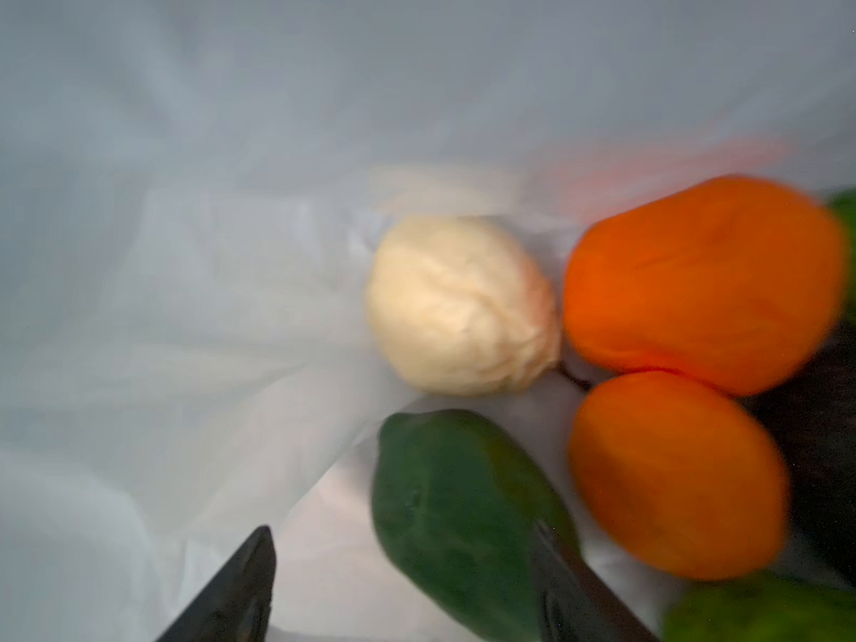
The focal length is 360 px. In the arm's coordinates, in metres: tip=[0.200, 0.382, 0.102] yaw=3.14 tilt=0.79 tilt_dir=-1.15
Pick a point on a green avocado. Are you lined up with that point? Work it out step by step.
Green avocado: pixel (475, 531)
Going straight down, the gripper lands at: (424, 516)
Gap right in the image ≈ 0.017 m
Gap up in the image ≈ -0.003 m
Image right, in the arm's axes = (cos(yaw), sin(yaw)) = (cos(3.14), sin(3.14)) = (-1.000, 0.002)
Image up, in the arm's axes = (-sin(yaw), cos(yaw)) = (-0.002, -1.000)
Move = gap right * image right + gap up * image up = 0.017 * (-1.000, 0.002) + (-0.003) * (-0.002, -1.000) = (-0.017, 0.003) m
New position = tip + move = (0.200, 0.382) + (-0.017, 0.003) = (0.183, 0.385) m
Length of the move = sqrt((-0.017)^2 + 0.003^2) = 0.017 m
Lined up (within 0.02 m)? 0.017 < 0.02, so yes
